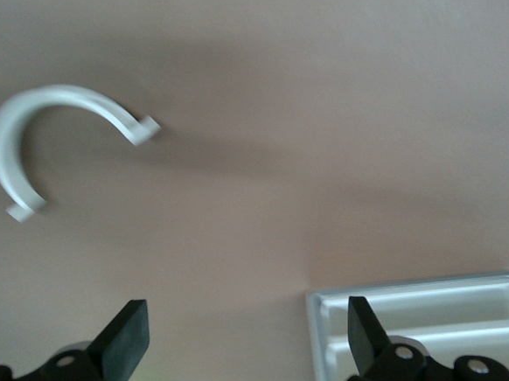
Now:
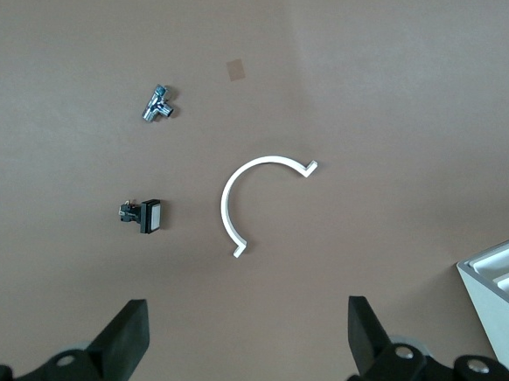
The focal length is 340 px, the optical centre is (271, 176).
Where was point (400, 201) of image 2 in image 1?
[265, 205]
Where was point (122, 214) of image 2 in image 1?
out of view
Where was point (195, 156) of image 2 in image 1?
out of view
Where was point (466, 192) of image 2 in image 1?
[352, 219]
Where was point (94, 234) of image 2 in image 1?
out of view
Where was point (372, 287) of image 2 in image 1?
[202, 290]
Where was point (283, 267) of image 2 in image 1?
[92, 241]
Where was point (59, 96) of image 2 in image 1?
out of view
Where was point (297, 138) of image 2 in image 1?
[134, 77]
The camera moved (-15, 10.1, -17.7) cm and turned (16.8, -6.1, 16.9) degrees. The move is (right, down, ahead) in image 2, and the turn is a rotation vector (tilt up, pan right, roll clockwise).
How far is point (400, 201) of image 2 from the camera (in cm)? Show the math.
Same point in image 1: (265, 205)
Lens distortion: small
Without the rotation = (265, 205) rotated by (-16.8, 6.1, -16.9) degrees = (327, 305)
Parallax in y = 305 - 201 = 104 px
Pixels from centre = 305 - 176 = 129 px
Depth = (focal length * move down - pixels from centre * move ahead) / parallax = (340 * 10.1 - 129 * (-17.7)) / 104 = (3434 - (-2283.3)) / 104 = 5717.3 / 104 = 55.0 cm
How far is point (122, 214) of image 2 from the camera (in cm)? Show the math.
Same point in image 1: out of view, so can't triangulate
Estimated depth ≈ 54.0 cm
